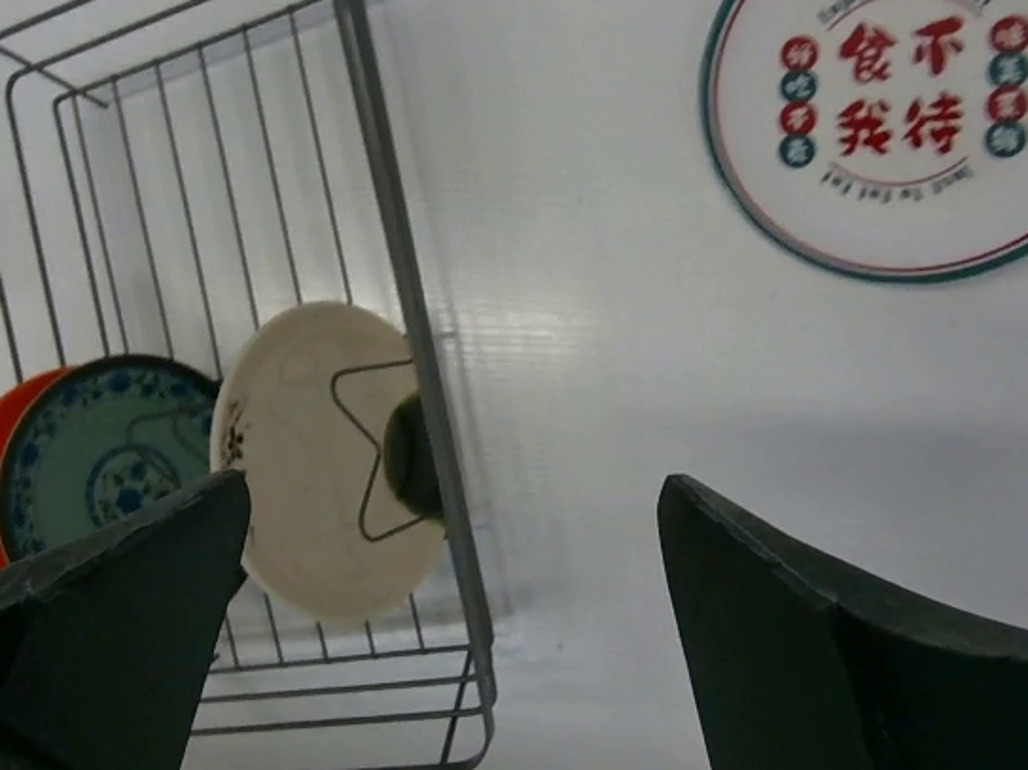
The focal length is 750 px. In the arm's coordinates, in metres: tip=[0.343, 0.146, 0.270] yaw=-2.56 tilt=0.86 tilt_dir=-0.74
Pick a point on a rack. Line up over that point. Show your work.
Rack: pixel (144, 152)
Going straight down, the gripper lands at: (605, 408)
Offset right in the image ≈ -0.281 m
Offset up in the image ≈ 0.152 m
Image right, in the arm's axes = (cos(yaw), sin(yaw)) = (cos(-2.56), sin(-2.56)) = (-0.836, -0.549)
Image up, in the arm's axes = (-sin(yaw), cos(yaw)) = (0.549, -0.836)
Move = offset right × image right + offset up × image up = -0.281 × (-0.836, -0.549) + 0.152 × (0.549, -0.836) = (0.318, 0.027) m
Target = tip + move = (0.343, 0.146) + (0.318, 0.027) = (0.661, 0.173) m
Distance to move = √(0.318² + 0.027²) = 0.319 m
Lined up to begin with (within 0.02 m)? 0.319 ≥ 0.02, so no
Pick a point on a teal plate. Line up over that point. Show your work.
Teal plate: pixel (114, 437)
Going straight down, the gripper lands at: (605, 408)
Offset right in the image ≈ -0.229 m
Offset up in the image ≈ -0.013 m
Image right, in the arm's axes = (cos(yaw), sin(yaw)) = (cos(-2.56), sin(-2.56)) = (-0.836, -0.549)
Image up, in the arm's axes = (-sin(yaw), cos(yaw)) = (0.549, -0.836)
Move = offset right × image right + offset up × image up = -0.229 × (-0.836, -0.549) + (-0.013) × (0.549, -0.836) = (0.184, 0.137) m
Target = tip + move = (0.343, 0.146) + (0.184, 0.137) = (0.527, 0.283) m
Distance to move = √(0.184² + 0.137²) = 0.229 m
Lined up to begin with (within 0.02 m)? 0.229 ≥ 0.02, so no
